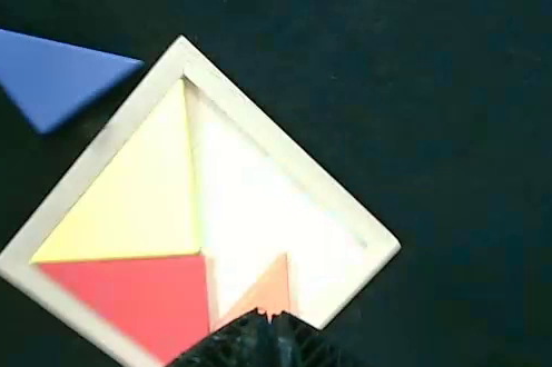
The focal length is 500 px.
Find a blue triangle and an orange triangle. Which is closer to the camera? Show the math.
Blue triangle: pixel (49, 70), depth ≈ 19.7 cm
Orange triangle: pixel (263, 291), depth ≈ 22.7 cm
Depths: 19.7 < 22.7
Answer: blue triangle
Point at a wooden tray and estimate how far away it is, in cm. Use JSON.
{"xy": [89, 154], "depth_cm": 20.7}
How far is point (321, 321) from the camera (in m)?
0.231
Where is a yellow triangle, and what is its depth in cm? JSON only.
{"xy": [132, 199], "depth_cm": 21.2}
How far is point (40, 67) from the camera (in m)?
0.197
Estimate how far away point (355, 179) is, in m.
0.221
